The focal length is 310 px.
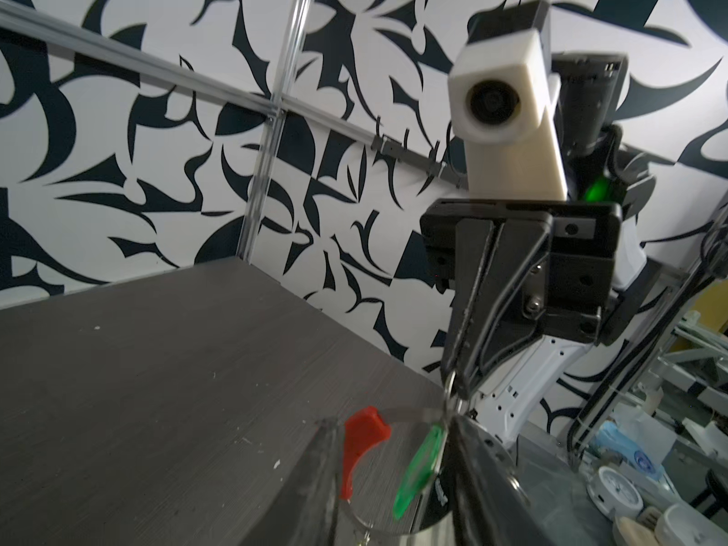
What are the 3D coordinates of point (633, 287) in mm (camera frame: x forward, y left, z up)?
(369, -355, -19)

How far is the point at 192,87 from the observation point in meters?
0.647

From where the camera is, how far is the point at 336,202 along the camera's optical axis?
0.853m

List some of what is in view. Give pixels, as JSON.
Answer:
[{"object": "red sleeve", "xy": [364, 442]}, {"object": "keyring", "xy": [399, 412]}]

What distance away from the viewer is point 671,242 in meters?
0.546

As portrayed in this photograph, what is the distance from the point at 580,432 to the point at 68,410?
924mm

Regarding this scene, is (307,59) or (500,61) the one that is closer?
(500,61)

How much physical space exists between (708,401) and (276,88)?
3.839ft

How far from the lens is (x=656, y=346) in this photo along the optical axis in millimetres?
558

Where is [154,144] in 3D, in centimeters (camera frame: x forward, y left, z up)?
(66.2, 42.3, 24.9)

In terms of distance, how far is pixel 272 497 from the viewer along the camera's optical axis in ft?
1.418

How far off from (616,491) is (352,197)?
32.76 inches

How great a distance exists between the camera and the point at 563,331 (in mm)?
158

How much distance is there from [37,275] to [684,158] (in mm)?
1205

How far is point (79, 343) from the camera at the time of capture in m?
0.544

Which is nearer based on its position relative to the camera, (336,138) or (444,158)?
(444,158)

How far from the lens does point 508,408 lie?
42.3cm

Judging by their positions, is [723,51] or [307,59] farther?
[307,59]
